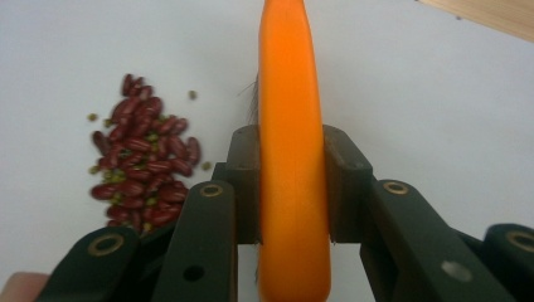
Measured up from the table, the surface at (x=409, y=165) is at 0.0 centimetres.
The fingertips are 4.9 centimetres off the table.
